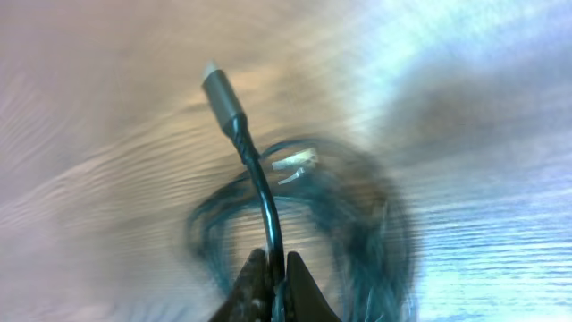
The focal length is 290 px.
Question: delta depth the point at <47, 253> vs the point at <141, 271>?
Answer: Roughly 0.104 m

Question: How far back from the lens is the point at <196, 90>?
Answer: Roughly 0.210 m

Question: What's the camera's distance to the point at <324, 79>?
Answer: Roughly 0.163 m

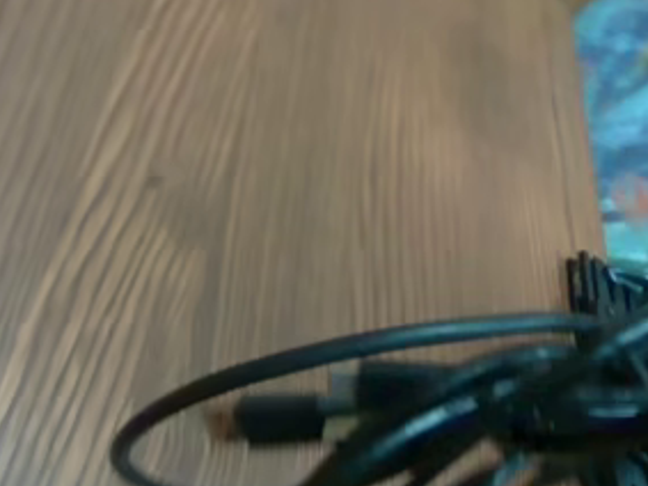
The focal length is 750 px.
Question: delta depth the point at <566, 12> vs the point at <40, 411>?
Answer: Roughly 0.545 m

Question: How far back from the lens is the point at <527, 200>?
Answer: Roughly 0.620 m

Question: What's the camera's distance to the point at <424, 287>?
Answer: Roughly 0.494 m

